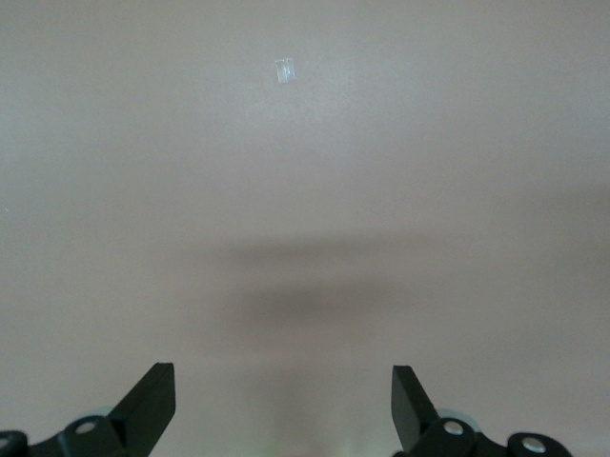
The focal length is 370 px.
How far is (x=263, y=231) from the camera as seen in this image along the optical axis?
0.563 m

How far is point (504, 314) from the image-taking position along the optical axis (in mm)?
581

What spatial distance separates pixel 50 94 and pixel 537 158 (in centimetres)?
70.5

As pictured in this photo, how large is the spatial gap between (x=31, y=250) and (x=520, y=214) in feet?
2.486

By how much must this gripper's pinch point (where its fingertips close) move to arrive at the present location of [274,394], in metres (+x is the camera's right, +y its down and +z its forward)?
(-0.046, 0.214, 0.462)

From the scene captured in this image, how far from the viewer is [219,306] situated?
0.593 meters

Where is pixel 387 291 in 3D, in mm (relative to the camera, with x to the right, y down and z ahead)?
(124, 93, 579)

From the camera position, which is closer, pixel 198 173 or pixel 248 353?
pixel 198 173

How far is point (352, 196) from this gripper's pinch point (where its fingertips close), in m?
0.406

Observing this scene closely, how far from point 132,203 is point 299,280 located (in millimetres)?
282

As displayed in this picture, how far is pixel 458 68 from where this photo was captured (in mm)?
501

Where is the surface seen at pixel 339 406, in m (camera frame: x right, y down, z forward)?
(0.054, 0.296, 0.628)

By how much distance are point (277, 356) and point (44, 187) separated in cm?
44.9

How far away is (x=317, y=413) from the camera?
2.076 feet

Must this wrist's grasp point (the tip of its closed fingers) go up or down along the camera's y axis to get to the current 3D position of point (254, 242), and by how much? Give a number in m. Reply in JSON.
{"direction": "up", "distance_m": 0.047}

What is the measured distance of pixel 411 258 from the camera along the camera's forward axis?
0.565m

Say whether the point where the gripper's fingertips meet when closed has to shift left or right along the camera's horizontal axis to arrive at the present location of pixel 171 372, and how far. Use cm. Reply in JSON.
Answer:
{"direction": "left", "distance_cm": 4.7}

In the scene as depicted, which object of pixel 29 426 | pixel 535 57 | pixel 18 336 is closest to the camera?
pixel 535 57

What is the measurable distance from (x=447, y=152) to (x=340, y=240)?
0.199 metres

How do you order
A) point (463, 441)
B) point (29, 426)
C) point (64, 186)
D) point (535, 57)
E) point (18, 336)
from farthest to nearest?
point (29, 426) > point (18, 336) > point (64, 186) > point (535, 57) > point (463, 441)

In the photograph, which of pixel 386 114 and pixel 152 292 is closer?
pixel 386 114

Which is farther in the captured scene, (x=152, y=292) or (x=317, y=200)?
(x=152, y=292)

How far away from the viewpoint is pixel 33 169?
0.551 m

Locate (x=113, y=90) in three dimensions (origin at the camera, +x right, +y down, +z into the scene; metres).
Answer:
(-0.276, -0.202, 0.521)

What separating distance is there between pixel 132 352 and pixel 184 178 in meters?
0.312

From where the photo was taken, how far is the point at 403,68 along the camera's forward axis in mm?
503

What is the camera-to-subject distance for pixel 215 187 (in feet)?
1.801
